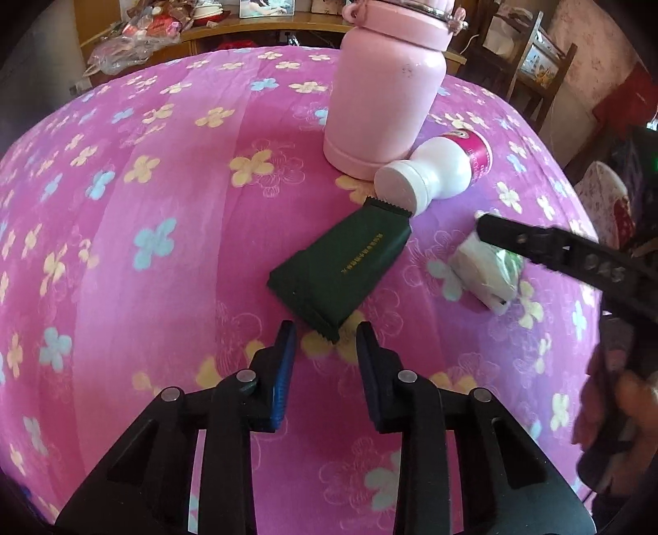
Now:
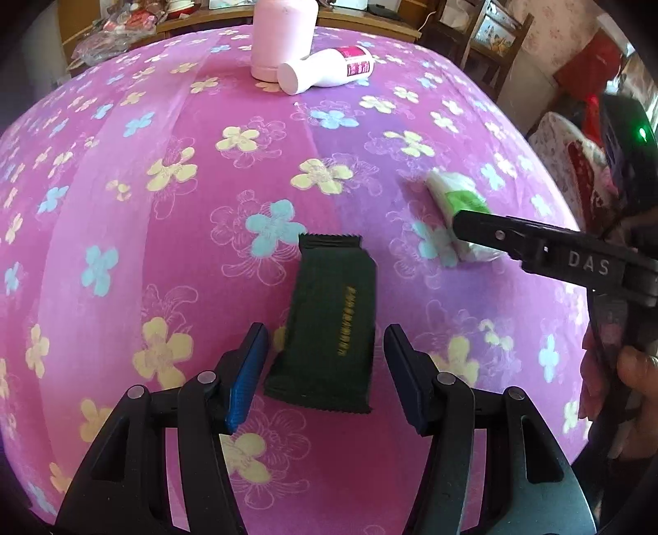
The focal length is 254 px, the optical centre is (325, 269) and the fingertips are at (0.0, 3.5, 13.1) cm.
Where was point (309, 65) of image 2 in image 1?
[426, 169]
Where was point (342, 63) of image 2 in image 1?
[464, 162]
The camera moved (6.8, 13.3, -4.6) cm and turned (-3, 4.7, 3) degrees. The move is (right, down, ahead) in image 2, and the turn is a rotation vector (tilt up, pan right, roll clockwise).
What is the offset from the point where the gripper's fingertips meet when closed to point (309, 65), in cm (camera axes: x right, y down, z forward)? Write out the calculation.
In image 1: (426, 169)
Lens distortion: too large to triangulate
Estimated depth: about 19.3 cm
Right of the camera: about -1.7 cm
Down from the camera: about -20.3 cm
Offset = (right, down, depth) - fingertips = (-1.7, -20.3, 19.3) - (0.0, 3.5, 13.1) = (-1.7, -23.8, 6.2) cm
Would the fingertips close on that exact spot? no
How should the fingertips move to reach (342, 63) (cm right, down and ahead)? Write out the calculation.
In image 1: (464, 162)
Lens distortion: too large to triangulate
Estimated depth: about 20.3 cm
Right of the camera: about 1.8 cm
Down from the camera: about -21.8 cm
Offset = (right, down, depth) - fingertips = (1.8, -21.8, 20.3) - (0.0, 3.5, 13.1) = (1.8, -25.3, 7.2) cm
Would the fingertips close on that exact spot? no
